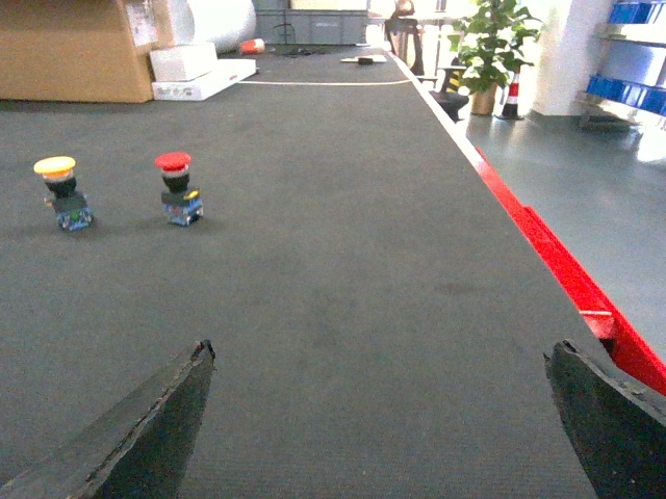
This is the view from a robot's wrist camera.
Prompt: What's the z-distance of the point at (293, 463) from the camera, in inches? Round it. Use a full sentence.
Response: The z-distance from the camera to the point at (293, 463) is 10 inches.

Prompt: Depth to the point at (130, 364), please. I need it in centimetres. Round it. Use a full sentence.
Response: In this image, the depth of the point at (130, 364) is roughly 32 centimetres.

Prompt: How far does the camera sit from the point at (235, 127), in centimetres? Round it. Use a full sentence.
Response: The z-distance from the camera to the point at (235, 127) is 92 centimetres.

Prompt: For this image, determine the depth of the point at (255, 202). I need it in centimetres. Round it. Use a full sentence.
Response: Looking through the camera, the point at (255, 202) is about 57 centimetres away.

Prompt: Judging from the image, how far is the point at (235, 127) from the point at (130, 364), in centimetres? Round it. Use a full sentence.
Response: The segment joining the point at (235, 127) and the point at (130, 364) has a length of 71 centimetres.

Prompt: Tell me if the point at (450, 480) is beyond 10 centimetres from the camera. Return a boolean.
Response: true

